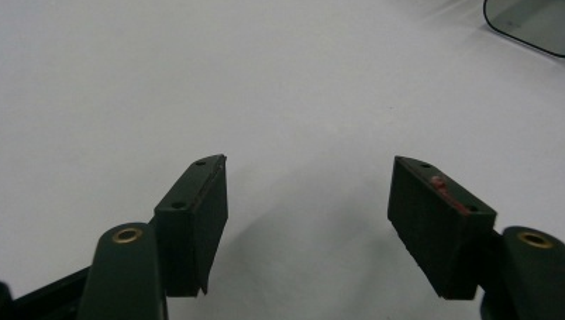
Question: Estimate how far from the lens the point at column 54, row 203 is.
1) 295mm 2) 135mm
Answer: 2) 135mm

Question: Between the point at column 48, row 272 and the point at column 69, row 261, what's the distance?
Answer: 8mm

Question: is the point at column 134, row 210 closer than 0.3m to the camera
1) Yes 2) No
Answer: 1) Yes

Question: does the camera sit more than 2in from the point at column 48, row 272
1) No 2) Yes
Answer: 2) Yes

